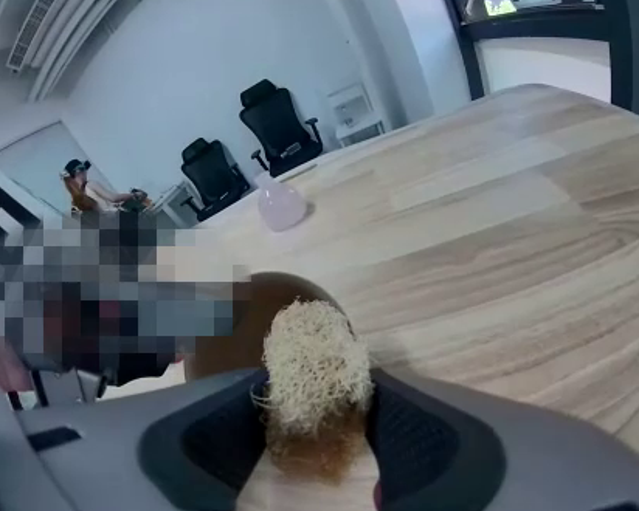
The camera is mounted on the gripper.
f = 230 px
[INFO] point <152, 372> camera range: 6.2in.
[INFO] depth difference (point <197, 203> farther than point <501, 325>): 88.2in.
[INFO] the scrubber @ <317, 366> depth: 3.4in.
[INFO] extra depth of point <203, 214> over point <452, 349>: 76.7in.
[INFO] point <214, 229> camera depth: 23.1in.
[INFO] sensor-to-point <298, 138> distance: 82.8in.
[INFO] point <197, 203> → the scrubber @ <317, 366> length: 107.3in.
